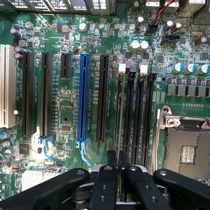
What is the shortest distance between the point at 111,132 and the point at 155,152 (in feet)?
0.17

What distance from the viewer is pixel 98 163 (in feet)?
0.63

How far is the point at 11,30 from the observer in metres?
0.17

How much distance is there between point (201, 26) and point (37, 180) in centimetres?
24.0

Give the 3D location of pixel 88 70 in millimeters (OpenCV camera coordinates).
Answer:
(-17, -35, 178)

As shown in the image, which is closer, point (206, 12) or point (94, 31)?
point (206, 12)

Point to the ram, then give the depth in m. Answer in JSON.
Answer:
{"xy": [120, 113], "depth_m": 0.173}

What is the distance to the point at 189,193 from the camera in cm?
8.5

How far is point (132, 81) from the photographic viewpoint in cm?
17.9

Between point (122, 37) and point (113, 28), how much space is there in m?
0.01

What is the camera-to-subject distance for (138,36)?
0.591 feet

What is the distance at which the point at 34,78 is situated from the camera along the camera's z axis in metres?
0.19

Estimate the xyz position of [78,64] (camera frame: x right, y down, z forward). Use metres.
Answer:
(-0.028, -0.043, 0.184)

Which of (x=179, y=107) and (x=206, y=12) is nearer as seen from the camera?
(x=206, y=12)

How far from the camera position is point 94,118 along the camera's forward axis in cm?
18.8

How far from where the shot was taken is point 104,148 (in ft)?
0.62

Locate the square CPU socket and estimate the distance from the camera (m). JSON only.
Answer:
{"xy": [191, 151], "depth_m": 0.185}

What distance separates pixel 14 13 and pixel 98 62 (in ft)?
0.34
